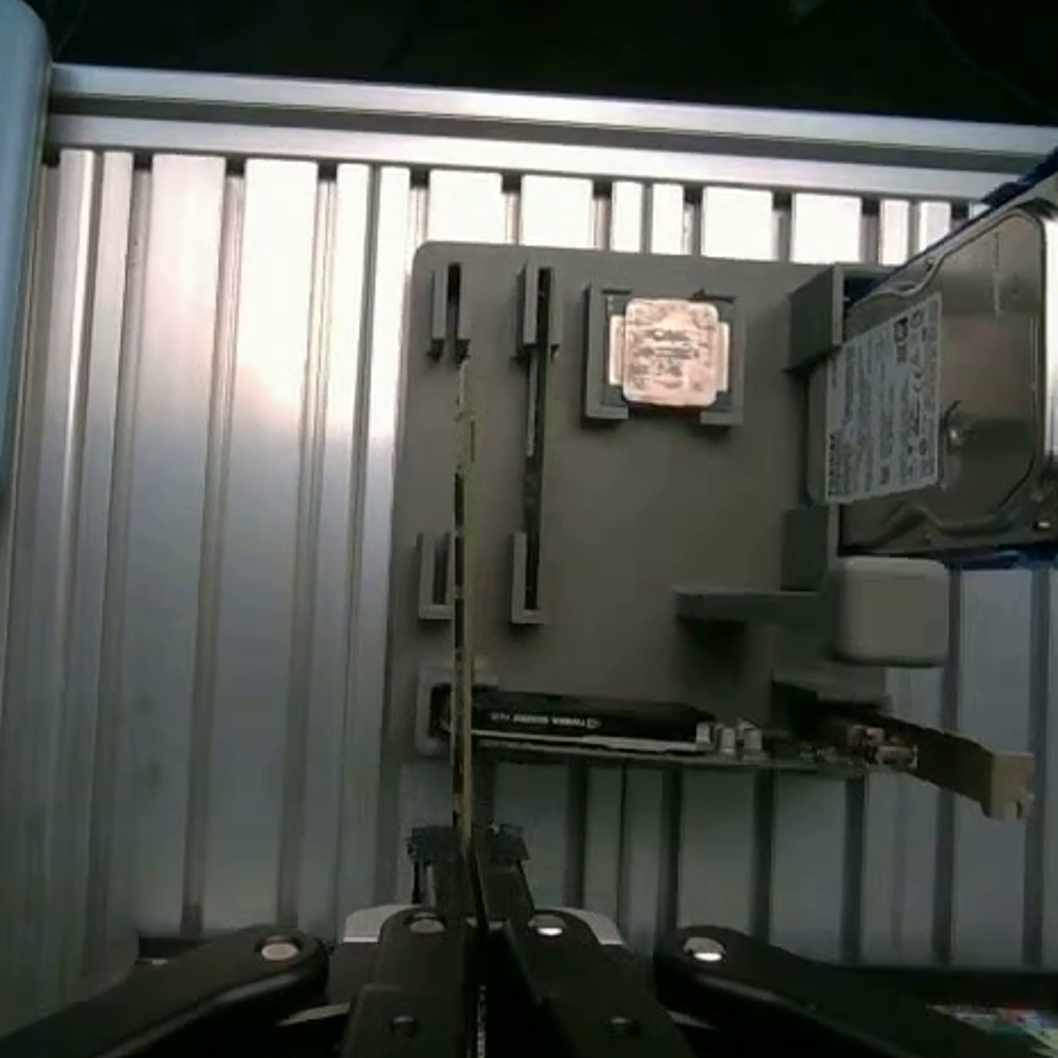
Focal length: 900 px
Input: Any idea how wide the square silver processor chip at (x=676, y=340) is? I need it in centimetres.
Output: roughly 4.4 cm
Input: Which is at less depth: the square silver processor chip at (x=676, y=340) or the hard drive?
Output: the hard drive
